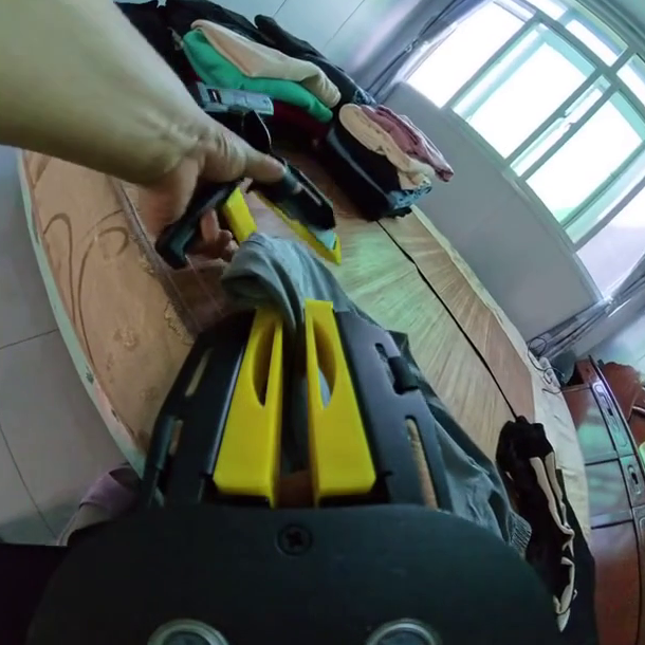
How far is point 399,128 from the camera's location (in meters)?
0.749

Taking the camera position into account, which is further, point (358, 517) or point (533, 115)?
point (533, 115)

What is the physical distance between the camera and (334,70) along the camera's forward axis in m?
0.794

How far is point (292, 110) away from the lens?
0.704 m

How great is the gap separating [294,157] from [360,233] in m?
0.322

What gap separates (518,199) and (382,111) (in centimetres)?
176.9

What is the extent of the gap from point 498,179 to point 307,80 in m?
1.970

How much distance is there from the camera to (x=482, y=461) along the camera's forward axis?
45.3 centimetres

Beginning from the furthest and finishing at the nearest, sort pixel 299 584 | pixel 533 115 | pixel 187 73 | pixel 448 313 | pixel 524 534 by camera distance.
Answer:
pixel 533 115, pixel 448 313, pixel 187 73, pixel 524 534, pixel 299 584

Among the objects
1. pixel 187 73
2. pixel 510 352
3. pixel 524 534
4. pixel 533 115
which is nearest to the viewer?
pixel 524 534

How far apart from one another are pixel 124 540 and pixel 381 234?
952 mm

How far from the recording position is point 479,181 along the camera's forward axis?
6.584ft

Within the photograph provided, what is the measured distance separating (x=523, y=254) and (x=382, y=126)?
1811 mm

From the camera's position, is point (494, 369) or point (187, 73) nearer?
point (187, 73)

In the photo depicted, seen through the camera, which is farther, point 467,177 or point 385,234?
point 467,177

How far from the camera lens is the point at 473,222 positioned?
2105 millimetres

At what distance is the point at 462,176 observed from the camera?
2.064 metres

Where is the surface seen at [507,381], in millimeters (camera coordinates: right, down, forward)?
(676, 214, 955)

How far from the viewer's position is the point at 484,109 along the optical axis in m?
1.861

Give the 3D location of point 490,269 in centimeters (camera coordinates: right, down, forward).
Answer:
(132.7, -41.4, 211.2)

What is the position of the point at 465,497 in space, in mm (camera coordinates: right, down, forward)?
(226, 271, 385)

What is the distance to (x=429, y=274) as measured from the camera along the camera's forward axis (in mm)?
995

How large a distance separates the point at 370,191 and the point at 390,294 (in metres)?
0.383
